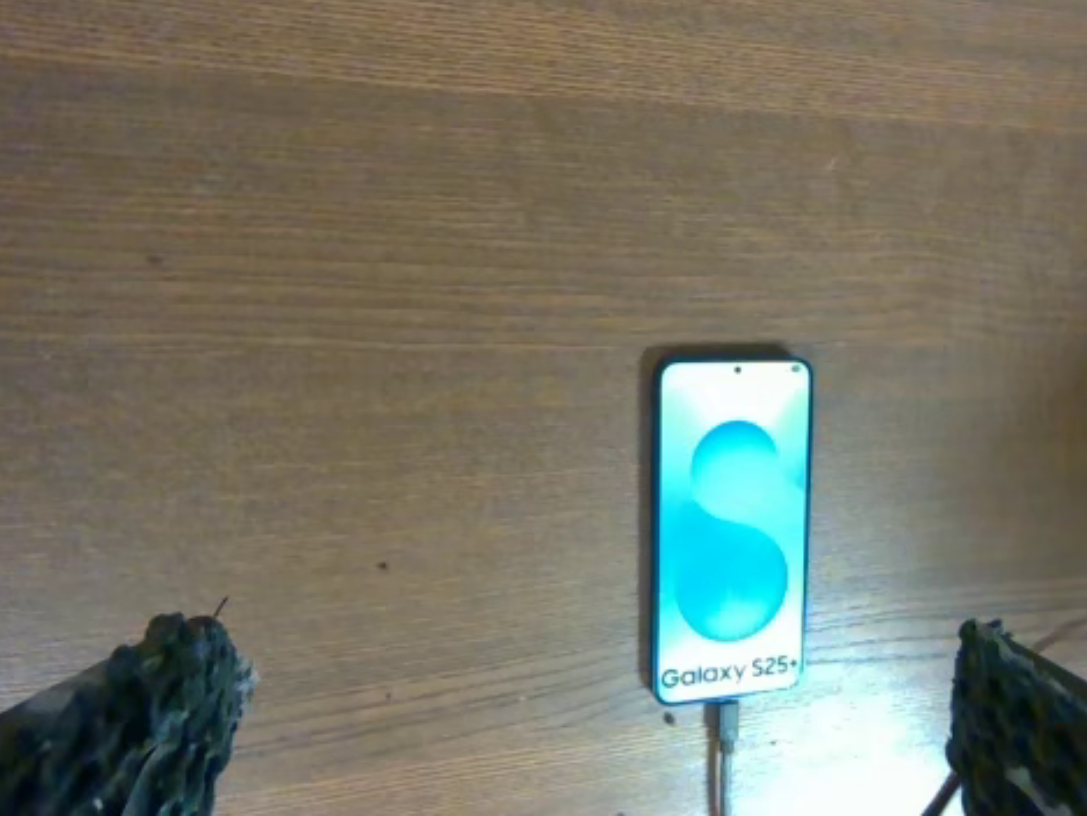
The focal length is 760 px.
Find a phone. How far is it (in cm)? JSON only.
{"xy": [735, 405], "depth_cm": 33.7}
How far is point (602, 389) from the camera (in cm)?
32.9
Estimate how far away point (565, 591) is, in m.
0.33
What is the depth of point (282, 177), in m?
0.29
